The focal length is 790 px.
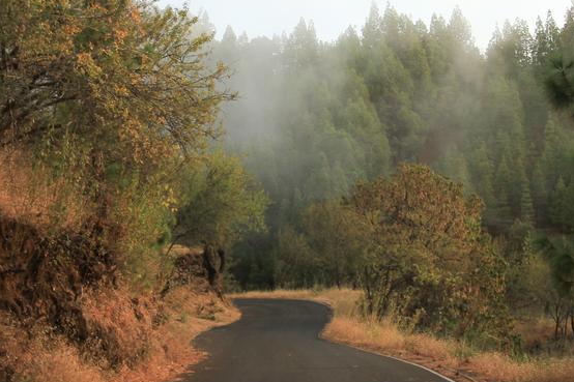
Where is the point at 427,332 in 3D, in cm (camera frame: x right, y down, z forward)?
(522, 526, 2967)

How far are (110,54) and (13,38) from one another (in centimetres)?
168

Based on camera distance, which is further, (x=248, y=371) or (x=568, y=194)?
(x=248, y=371)

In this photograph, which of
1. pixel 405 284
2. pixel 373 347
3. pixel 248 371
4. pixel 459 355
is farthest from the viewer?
pixel 405 284

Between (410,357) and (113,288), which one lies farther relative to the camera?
(410,357)

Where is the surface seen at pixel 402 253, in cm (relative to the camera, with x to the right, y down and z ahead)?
(457, 244, 3137)

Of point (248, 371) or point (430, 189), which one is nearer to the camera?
point (248, 371)

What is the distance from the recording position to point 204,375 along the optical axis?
57.4 ft

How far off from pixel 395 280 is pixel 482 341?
441 cm

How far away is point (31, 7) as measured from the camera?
983 centimetres

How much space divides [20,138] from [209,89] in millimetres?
3514

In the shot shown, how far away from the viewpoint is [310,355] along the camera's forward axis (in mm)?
21606

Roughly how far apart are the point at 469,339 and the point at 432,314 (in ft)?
8.43

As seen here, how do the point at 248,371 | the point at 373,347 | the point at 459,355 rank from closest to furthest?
the point at 248,371, the point at 459,355, the point at 373,347

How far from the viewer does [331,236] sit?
73.4m

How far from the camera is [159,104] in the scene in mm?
13249

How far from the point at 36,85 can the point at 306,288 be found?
62652 mm

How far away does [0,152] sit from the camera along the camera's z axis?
44.6 feet

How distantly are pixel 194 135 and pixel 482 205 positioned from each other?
21.2m

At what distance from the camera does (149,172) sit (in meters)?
15.1

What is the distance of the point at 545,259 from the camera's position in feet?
38.2

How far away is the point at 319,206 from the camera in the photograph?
7931 cm

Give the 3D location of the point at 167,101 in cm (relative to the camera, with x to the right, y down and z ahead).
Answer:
(-206, -153, 1344)
